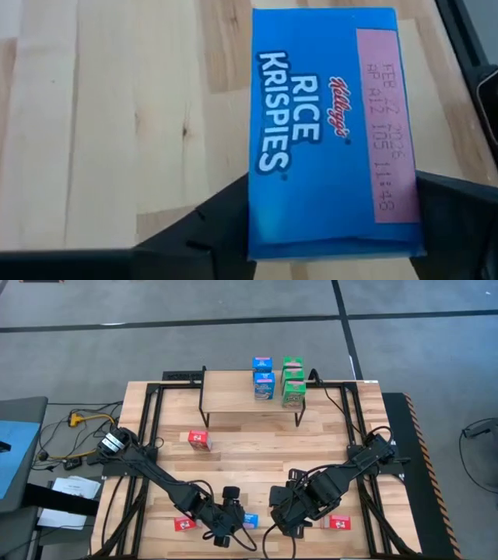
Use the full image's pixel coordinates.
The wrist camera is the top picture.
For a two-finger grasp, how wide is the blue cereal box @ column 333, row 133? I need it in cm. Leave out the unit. 4.2
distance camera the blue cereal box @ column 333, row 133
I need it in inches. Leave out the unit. 3.4
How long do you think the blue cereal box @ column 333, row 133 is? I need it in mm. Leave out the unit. 70
